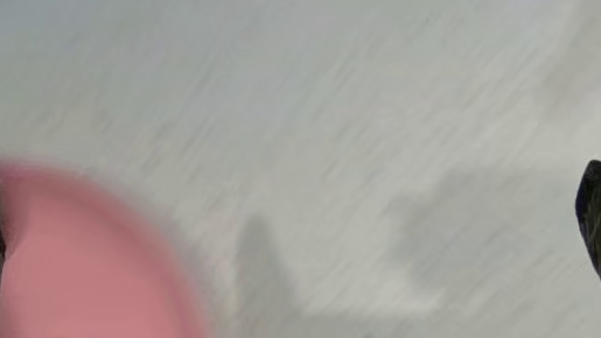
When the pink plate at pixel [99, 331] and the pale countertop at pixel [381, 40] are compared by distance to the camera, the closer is the pink plate.
